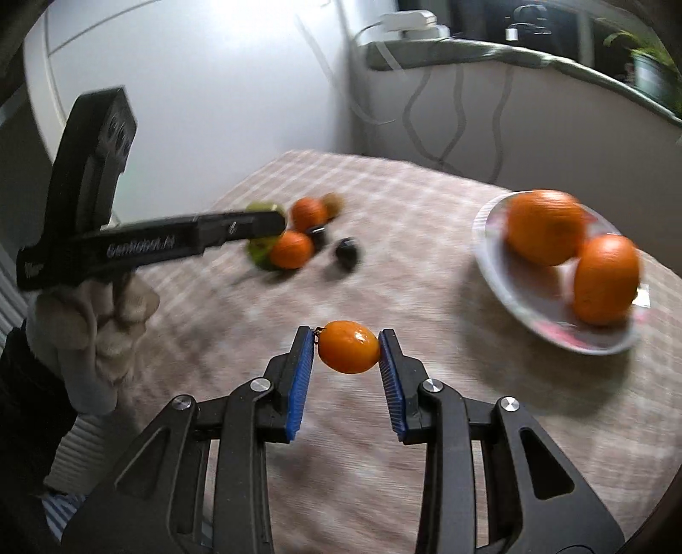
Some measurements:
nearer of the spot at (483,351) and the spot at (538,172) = The spot at (483,351).
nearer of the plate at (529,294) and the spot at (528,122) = The plate at (529,294).
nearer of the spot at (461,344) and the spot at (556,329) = The spot at (556,329).
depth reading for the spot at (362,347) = 11cm.
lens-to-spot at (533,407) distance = 12cm.
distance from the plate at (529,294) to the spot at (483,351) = 6cm.
